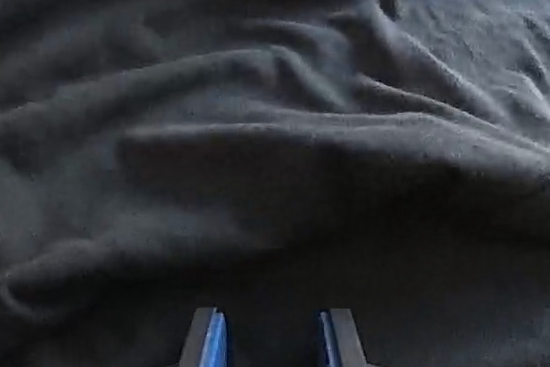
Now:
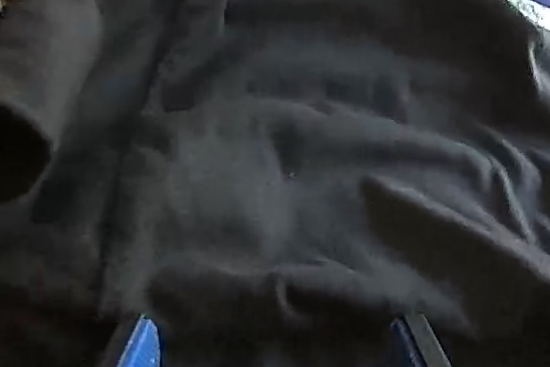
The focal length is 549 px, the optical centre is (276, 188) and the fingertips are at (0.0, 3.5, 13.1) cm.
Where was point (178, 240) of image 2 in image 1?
out of view
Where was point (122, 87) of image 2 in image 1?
out of view
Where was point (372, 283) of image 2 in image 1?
[104, 243]
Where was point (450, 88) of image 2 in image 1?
[202, 4]
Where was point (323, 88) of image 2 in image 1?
[51, 78]
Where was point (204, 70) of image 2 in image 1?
out of view
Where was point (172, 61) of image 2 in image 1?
out of view
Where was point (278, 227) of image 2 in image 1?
[26, 232]
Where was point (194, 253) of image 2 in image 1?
out of view
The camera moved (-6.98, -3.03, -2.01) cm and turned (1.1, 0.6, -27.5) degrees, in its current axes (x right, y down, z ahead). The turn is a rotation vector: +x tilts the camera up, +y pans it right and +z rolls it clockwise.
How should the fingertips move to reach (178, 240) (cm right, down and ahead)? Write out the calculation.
Same point in image 1: out of view, so can't triangulate
Estimated depth ≈ 13.6 cm
Right of the camera = (x - centre x) * depth / focal length = (178 - 276) * 13.6 / 549 = -2.4 cm
Down from the camera = (y - centre y) * depth / focal length = (240 - 188) * 13.6 / 549 = 1.3 cm
From the fingertips = (right, down, depth) - fingertips = (-2.4, 1.3, 13.6) - (0.0, 3.5, 13.1) = (-2.4, -2.2, 0.5) cm
Would closing now pinch that exact spot? no
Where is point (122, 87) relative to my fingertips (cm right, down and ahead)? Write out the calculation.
Same point in image 1: out of view, so can't triangulate
Estimated depth ≈ 15.7 cm
Right of the camera ≈ -4.6 cm
Down from the camera ≈ -3.0 cm
From the fingertips = (right, down, depth) - fingertips = (-4.6, -3.0, 15.7) - (0.0, 3.5, 13.1) = (-4.6, -6.5, 2.6) cm
Would closing now pinch that exact spot? no
